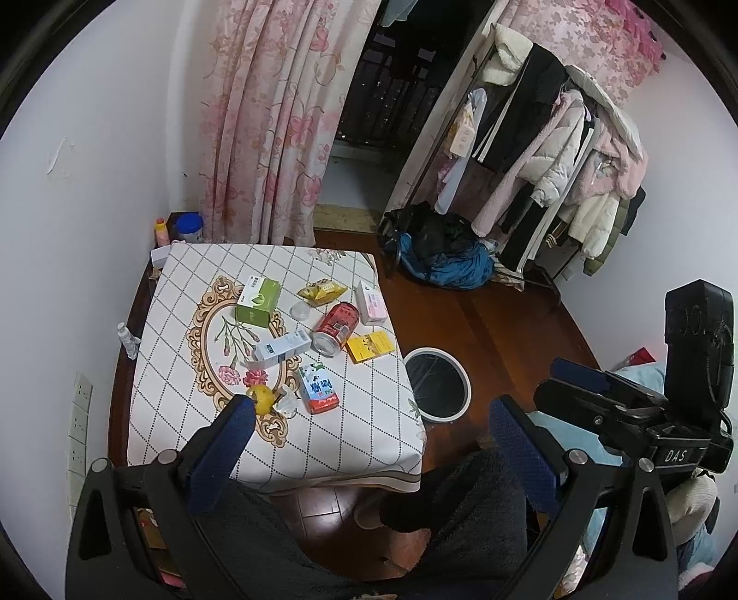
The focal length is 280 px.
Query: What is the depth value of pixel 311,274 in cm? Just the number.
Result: 68.6
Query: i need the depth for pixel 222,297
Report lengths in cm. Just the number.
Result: 55.6
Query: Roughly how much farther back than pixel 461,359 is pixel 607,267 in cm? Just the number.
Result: 24.1
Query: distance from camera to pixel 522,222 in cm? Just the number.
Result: 131.9
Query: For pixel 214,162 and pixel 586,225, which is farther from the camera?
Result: pixel 586,225
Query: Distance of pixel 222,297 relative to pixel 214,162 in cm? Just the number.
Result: 68.5
